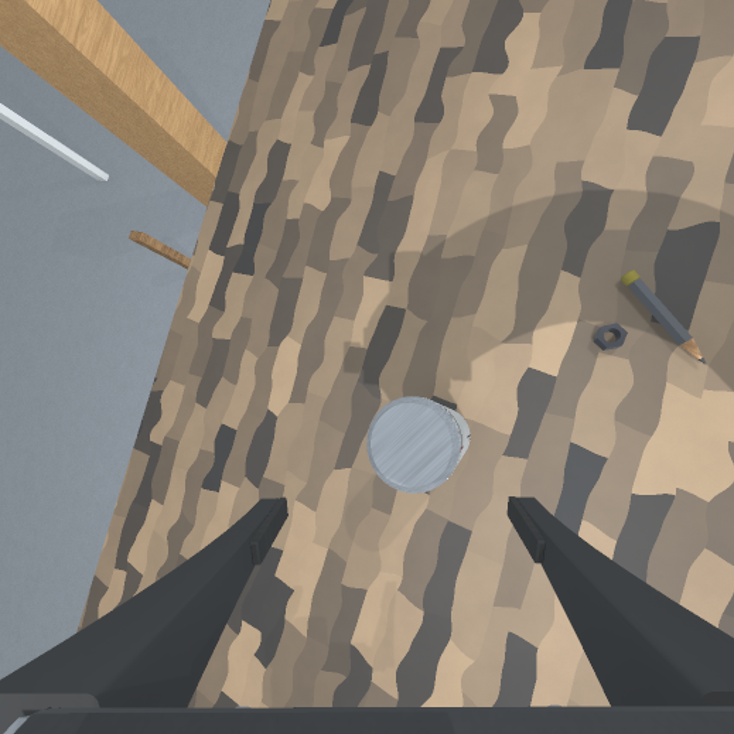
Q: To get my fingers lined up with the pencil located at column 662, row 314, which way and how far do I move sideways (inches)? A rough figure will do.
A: right by 8 inches
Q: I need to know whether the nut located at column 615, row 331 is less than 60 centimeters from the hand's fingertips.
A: yep
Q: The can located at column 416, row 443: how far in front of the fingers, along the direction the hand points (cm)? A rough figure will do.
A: about 6 centimeters
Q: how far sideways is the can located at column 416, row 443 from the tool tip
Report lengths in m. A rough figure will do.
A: right by 0.01 meters
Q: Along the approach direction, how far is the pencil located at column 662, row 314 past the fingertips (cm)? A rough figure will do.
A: about 16 centimeters
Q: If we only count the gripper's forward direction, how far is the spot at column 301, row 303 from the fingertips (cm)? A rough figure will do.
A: about 28 centimeters
